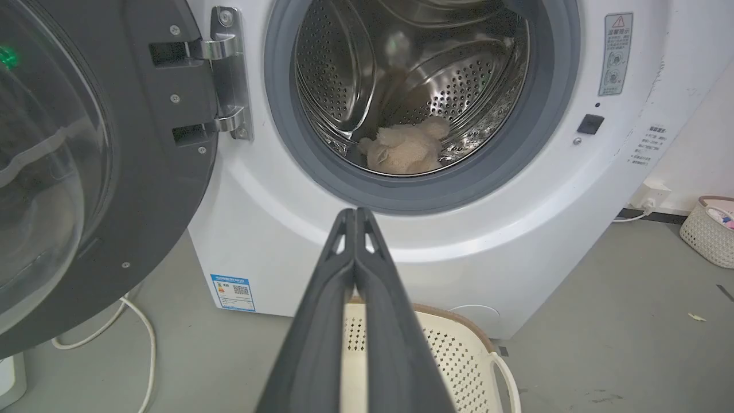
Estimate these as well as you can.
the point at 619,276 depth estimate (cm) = 77.7
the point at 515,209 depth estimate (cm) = 39.0
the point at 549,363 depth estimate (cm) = 56.6
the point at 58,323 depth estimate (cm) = 28.0
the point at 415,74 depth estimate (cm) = 66.3
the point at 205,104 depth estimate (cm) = 27.2
